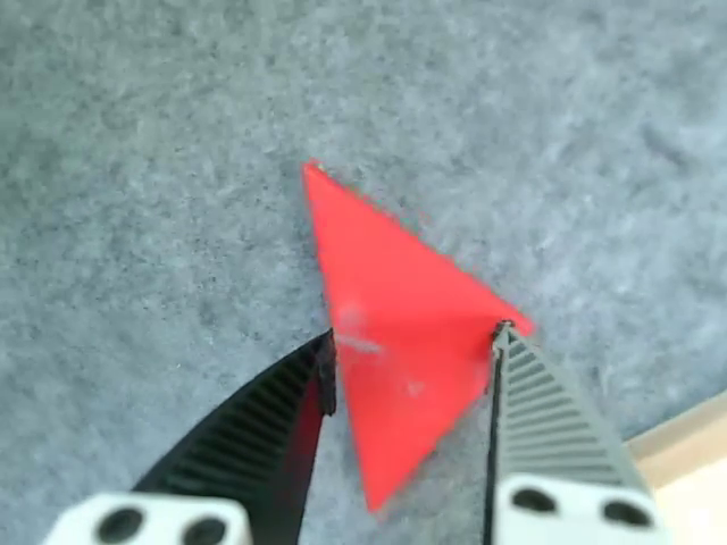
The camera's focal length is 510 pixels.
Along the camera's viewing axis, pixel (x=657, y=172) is 11.8 cm out.
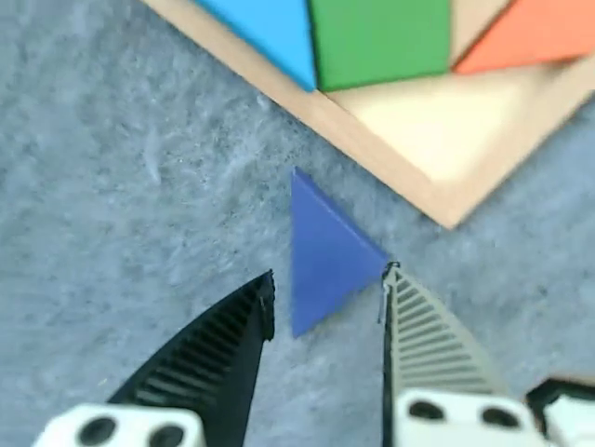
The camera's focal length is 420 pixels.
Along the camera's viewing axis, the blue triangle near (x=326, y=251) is 14.4 cm out.
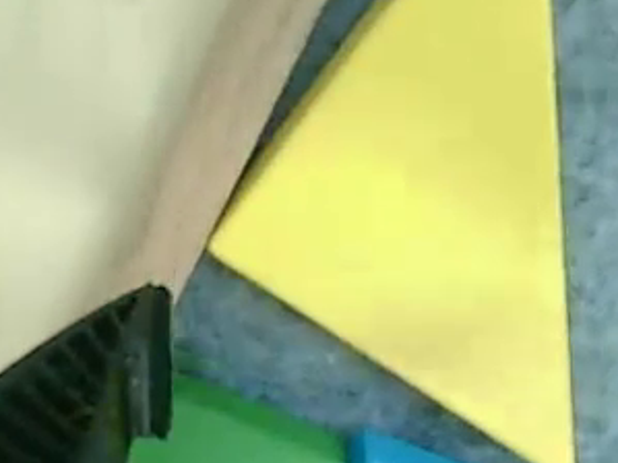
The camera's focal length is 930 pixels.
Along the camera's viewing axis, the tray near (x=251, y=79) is 12.1 cm out.
